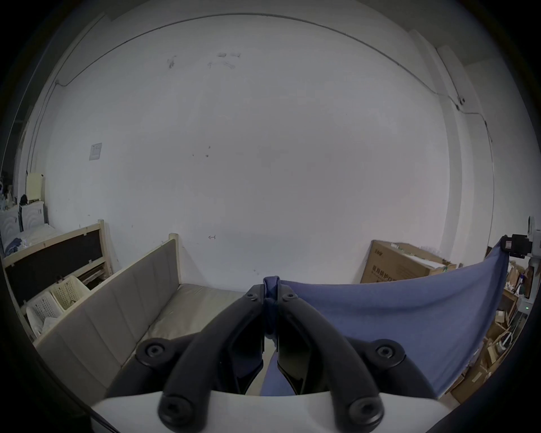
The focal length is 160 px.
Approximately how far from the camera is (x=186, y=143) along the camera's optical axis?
918 mm

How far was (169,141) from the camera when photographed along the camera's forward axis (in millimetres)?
901

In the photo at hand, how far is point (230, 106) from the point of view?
0.892 m

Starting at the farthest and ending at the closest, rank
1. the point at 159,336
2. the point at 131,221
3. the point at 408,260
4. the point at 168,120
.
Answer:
the point at 131,221 → the point at 168,120 → the point at 408,260 → the point at 159,336

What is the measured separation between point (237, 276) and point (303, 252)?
506 millimetres

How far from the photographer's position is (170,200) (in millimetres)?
972

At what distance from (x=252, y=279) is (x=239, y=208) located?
20.61 inches

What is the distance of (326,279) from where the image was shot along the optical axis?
45.58 inches

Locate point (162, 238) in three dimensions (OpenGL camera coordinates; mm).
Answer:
(-809, -157, -1008)

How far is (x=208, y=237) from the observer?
1033mm

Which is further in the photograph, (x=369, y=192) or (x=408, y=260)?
(x=369, y=192)

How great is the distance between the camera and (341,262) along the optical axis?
1.144 metres

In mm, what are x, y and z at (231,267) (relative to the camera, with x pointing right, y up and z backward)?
(-278, -359, -1079)

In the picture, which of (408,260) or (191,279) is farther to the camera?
(191,279)

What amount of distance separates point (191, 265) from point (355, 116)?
1.659m

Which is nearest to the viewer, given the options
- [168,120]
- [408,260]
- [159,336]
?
[159,336]

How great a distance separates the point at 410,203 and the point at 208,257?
1769 millimetres

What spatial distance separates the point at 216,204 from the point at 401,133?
5.428ft

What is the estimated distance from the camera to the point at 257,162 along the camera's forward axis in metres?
0.973

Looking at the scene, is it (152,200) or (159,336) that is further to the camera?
(152,200)

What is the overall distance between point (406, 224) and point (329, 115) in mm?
1159

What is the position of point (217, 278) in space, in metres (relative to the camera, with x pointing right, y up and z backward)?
(-0.391, -0.451, -1.084)

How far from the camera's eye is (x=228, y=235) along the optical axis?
3.415 feet
